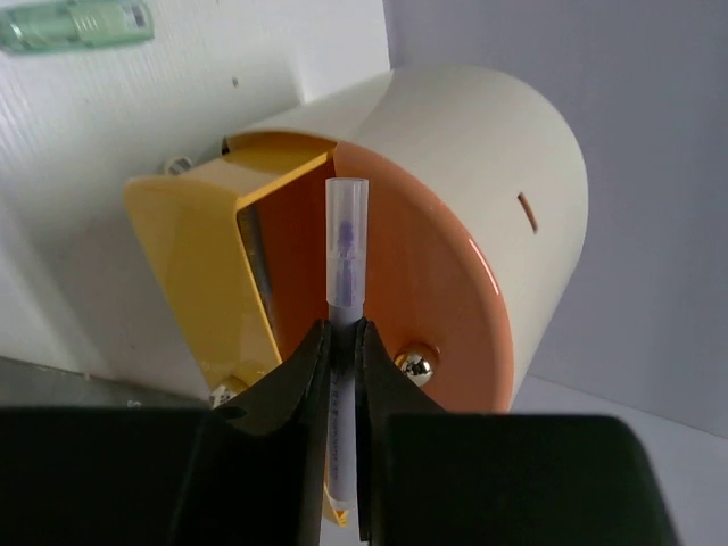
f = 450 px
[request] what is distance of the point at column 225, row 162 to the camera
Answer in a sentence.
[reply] The point at column 225, row 162 lies at roughly 0.216 m from the camera.
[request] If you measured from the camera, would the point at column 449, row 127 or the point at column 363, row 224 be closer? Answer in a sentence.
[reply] The nearer to the camera, of the point at column 449, row 127 and the point at column 363, row 224, is the point at column 363, row 224.
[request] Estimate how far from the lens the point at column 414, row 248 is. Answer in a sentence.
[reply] From the viewpoint of this photo, the point at column 414, row 248 is 0.198 m away.
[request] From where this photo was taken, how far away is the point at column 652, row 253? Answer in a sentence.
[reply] In camera coordinates, the point at column 652, row 253 has a depth of 0.447 m.
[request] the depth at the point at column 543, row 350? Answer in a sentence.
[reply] The point at column 543, row 350 lies at roughly 0.592 m from the camera.
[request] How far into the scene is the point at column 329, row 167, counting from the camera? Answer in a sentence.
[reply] From the look of it, the point at column 329, row 167 is 0.205 m from the camera.
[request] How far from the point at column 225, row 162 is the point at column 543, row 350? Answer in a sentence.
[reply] The distance from the point at column 543, row 350 to the point at column 225, row 162 is 0.507 m.
